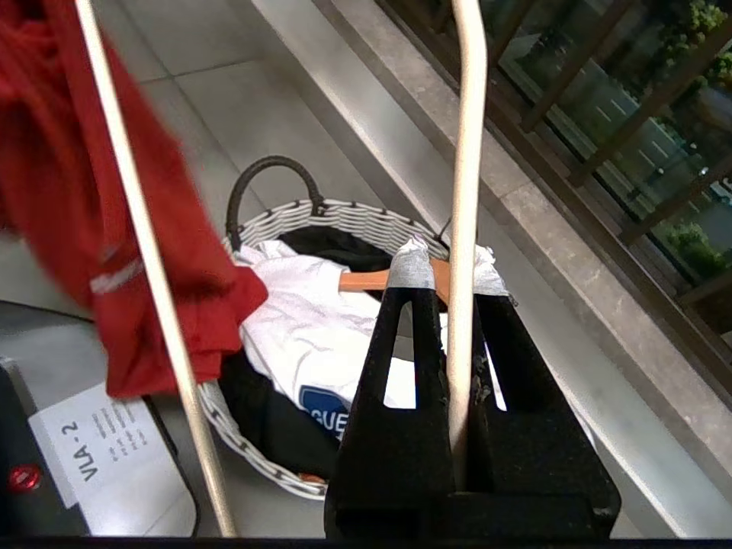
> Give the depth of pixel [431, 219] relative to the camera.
The camera is separated from pixel [431, 219] by 101.9 centimetres.
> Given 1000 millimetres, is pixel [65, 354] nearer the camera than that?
Yes.
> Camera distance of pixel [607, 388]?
The range from the camera to pixel [607, 388] is 81.7 centimetres.
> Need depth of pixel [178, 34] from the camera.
From the lens, pixel [178, 34] is about 128.1 centimetres away.
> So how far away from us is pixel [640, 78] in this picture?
Pixel [640, 78] appears at a camera distance of 66.5 centimetres.
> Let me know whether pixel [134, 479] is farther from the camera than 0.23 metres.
Yes.
